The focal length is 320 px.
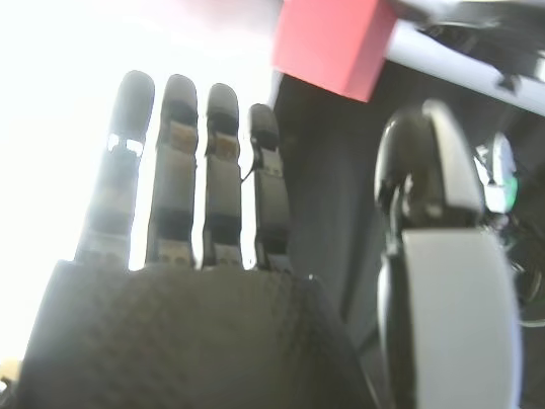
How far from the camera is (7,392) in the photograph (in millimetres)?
272

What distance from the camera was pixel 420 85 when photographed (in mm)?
877

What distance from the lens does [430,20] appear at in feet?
1.115

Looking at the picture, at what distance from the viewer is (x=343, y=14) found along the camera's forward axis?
0.322m

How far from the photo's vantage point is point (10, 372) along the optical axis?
0.925 feet

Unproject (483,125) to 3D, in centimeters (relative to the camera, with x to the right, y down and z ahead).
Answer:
(56.3, -21.2, 85.9)

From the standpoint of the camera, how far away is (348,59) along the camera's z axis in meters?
0.325

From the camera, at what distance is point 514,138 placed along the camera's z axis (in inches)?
33.31

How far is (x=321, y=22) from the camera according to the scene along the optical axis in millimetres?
337

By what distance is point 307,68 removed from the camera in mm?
352
